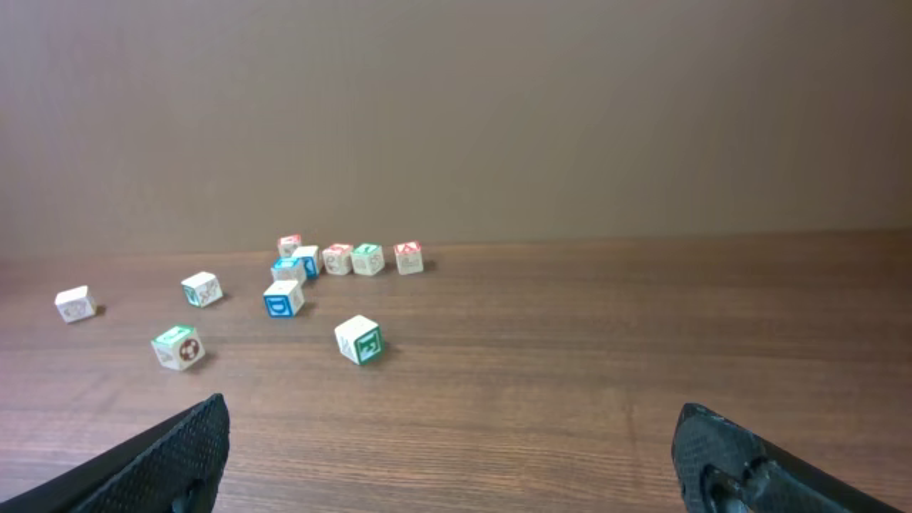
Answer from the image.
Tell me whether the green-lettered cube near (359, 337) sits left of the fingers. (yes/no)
yes
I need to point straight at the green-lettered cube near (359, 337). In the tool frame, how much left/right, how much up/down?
3.3 in to the left, 6.5 in down
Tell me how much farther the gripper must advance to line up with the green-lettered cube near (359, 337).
approx. 10.7 in
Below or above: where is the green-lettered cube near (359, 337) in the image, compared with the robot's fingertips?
above
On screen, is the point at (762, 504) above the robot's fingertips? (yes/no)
no
